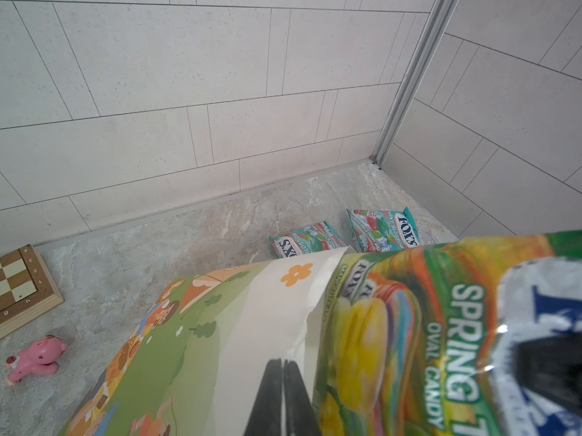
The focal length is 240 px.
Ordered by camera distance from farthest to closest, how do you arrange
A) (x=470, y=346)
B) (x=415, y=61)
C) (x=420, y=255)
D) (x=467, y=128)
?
(x=415, y=61), (x=467, y=128), (x=420, y=255), (x=470, y=346)

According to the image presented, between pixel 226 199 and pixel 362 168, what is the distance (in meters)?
0.414

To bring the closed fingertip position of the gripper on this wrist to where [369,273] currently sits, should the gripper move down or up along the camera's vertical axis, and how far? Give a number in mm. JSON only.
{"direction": "up", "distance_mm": 26}

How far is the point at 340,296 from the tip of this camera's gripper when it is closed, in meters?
0.062

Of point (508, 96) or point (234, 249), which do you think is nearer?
point (234, 249)

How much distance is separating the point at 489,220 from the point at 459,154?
0.528ft

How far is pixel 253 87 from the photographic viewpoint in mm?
489

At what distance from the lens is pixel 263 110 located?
52.8cm

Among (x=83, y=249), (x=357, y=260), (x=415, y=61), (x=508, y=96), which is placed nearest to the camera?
(x=357, y=260)

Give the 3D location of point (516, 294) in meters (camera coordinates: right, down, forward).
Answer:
(0.086, 0.028, 0.097)

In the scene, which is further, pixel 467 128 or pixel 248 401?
pixel 467 128

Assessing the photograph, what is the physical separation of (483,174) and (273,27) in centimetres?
54.2

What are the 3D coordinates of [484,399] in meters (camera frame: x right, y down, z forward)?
(0.068, 0.060, 0.086)

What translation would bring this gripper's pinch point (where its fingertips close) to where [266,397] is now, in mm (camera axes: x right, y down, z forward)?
(-1, -7, -22)

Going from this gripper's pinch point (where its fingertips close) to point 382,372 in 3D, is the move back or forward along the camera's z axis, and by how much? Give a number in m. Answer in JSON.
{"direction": "forward", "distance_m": 0.019}

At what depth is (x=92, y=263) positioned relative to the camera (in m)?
0.419

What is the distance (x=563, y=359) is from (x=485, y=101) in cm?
64.5

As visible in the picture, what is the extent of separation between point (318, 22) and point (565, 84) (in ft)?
1.456

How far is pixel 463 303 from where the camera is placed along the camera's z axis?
0.107 metres

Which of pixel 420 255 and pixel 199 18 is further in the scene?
pixel 199 18

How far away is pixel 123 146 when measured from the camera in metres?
0.428

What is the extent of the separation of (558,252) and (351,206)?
52.5 centimetres

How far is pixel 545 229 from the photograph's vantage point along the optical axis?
0.522m

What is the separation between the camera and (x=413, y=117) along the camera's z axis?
0.703 metres

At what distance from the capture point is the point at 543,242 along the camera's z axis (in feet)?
0.344

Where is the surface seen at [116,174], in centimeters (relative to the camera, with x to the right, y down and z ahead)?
(-33.2, -7.7, 45.0)

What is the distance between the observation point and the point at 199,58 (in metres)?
0.411
